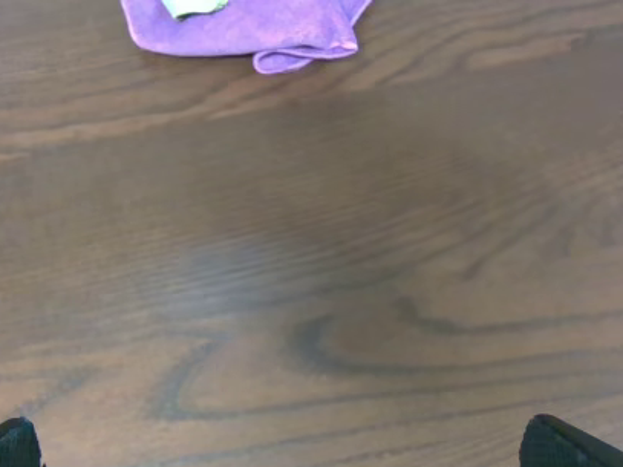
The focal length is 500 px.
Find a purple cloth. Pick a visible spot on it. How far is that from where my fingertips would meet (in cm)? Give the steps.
Where the fingertips would meet: pixel (271, 455), depth ≈ 9.5 cm
Purple cloth: pixel (293, 31), depth ≈ 38.3 cm
Ahead = object depth − fingertip depth = 38.3 − 9.5 = 28.8 cm
Right of the fingertips ≈ 1.6 cm
Down from the fingertips ≈ -22.2 cm
Total distance = √(ahead² + right² + down²) = √(28.8² + 1.6² + (-22.2)²) = 36.4 cm
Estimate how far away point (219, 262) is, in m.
0.348
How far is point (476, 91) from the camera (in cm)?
40.7
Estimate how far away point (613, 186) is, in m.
0.374
